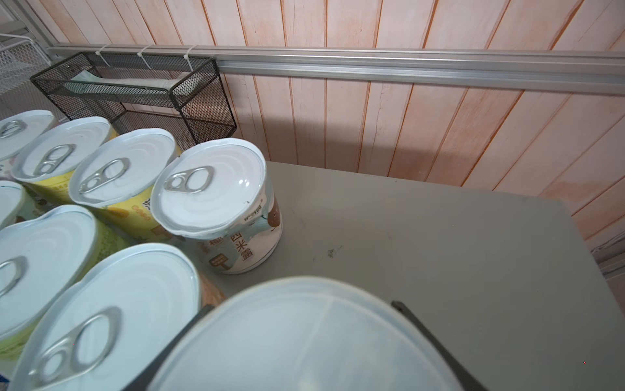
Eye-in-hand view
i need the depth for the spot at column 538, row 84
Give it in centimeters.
about 25.9cm
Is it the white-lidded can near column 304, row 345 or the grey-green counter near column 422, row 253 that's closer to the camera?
the white-lidded can
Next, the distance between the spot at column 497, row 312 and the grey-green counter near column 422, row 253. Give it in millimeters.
about 48mm
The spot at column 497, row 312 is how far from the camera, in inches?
about 5.2in
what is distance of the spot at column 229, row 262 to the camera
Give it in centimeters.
about 15.3cm
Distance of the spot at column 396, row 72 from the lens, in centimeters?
about 30.2cm
